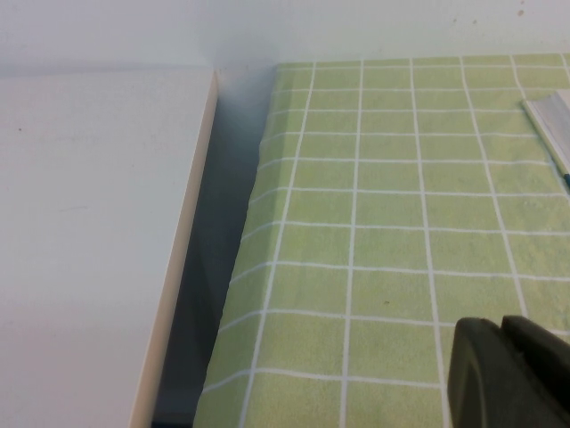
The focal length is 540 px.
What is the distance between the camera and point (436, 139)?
438mm

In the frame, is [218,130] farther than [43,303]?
Yes

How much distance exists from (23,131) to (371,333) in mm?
377

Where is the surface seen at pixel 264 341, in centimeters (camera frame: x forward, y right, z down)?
(29.6, -1.0, 6.6)

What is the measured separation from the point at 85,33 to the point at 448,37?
367mm

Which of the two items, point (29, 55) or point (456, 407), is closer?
point (456, 407)

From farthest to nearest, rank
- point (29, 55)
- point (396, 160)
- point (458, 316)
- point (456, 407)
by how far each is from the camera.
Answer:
point (29, 55), point (396, 160), point (458, 316), point (456, 407)

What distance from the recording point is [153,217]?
391 mm

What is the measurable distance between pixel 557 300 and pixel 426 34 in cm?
32.4

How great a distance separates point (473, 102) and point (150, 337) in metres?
0.342

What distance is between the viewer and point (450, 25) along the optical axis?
1.728 feet

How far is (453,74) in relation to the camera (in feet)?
1.703

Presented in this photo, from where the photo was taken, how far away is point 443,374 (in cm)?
27.4

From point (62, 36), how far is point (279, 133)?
26.7 cm

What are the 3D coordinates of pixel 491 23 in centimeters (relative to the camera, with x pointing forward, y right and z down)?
(52.3, 20.1, -19.0)

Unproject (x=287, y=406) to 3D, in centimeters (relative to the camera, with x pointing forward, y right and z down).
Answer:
(26.6, 0.3, 9.1)

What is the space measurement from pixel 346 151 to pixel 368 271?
0.442ft

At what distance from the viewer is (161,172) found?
0.434 meters

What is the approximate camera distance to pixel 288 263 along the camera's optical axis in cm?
34.0

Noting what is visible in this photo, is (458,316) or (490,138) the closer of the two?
(458,316)

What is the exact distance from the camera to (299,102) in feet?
1.636

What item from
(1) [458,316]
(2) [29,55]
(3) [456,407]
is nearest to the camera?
(3) [456,407]

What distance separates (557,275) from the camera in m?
0.320
